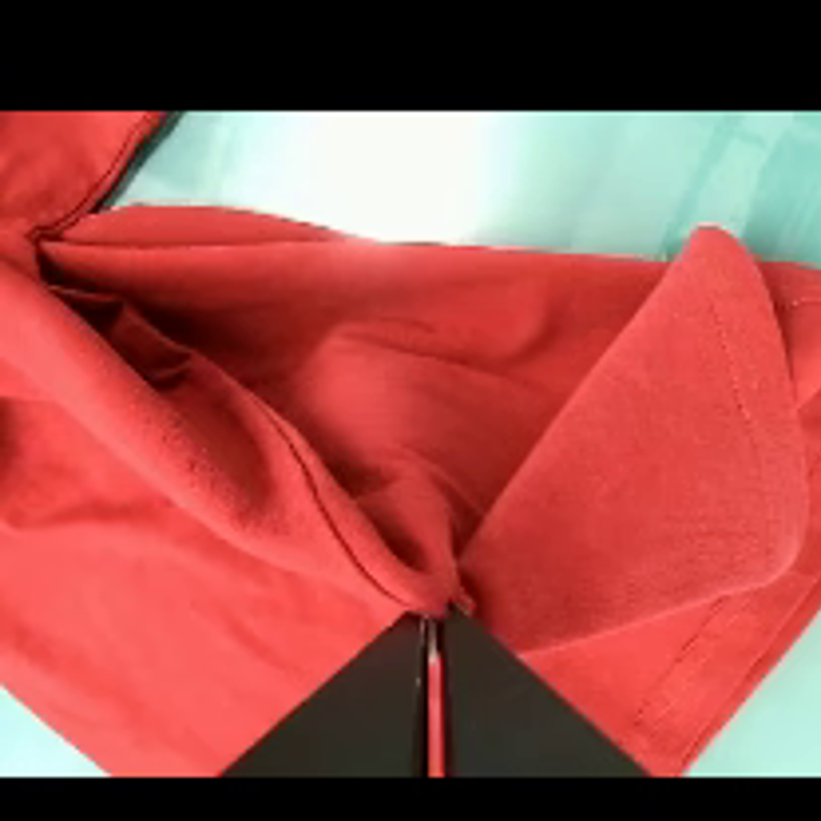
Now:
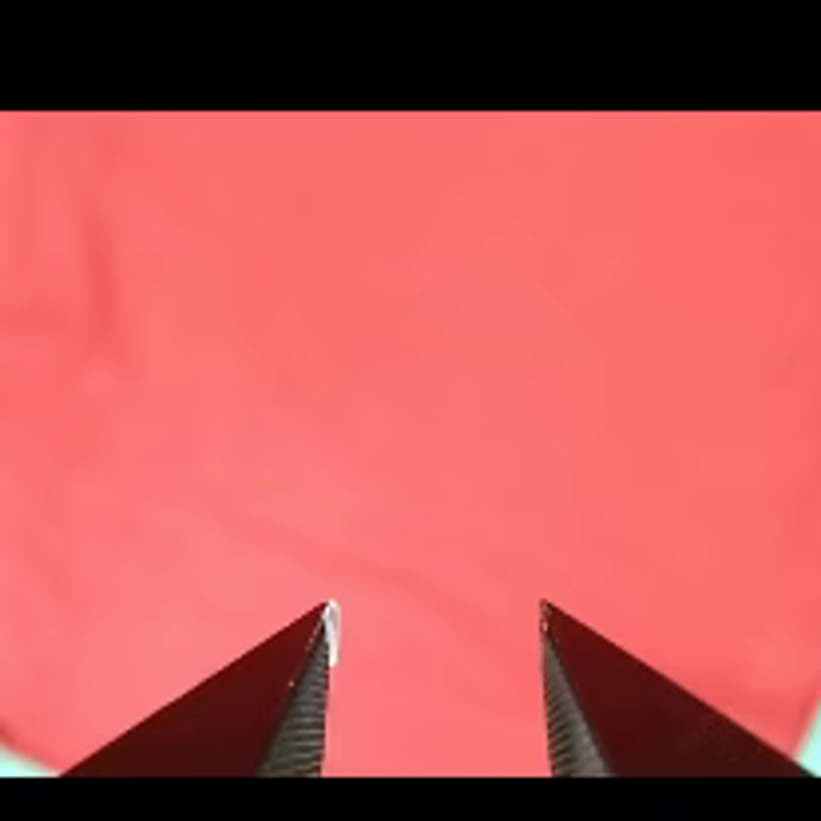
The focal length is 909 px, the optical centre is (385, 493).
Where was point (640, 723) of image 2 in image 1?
on the gripper
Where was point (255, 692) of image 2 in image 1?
on the gripper
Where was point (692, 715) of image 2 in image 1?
on the gripper
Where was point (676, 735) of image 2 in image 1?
on the gripper
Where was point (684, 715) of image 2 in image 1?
on the gripper
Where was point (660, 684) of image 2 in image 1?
on the gripper
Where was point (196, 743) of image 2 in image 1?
on the gripper
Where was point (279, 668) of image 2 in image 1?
on the gripper
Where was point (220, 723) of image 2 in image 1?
on the gripper
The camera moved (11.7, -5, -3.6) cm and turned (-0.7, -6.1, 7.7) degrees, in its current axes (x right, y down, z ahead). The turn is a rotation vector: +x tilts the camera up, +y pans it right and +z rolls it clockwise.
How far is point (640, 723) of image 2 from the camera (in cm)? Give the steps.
In image 1: it moves with the camera, so can't triangulate
Depth ≈ 11.6 cm
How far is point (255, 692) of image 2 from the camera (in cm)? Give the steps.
In image 1: it moves with the camera, so can't triangulate
Depth ≈ 12.6 cm
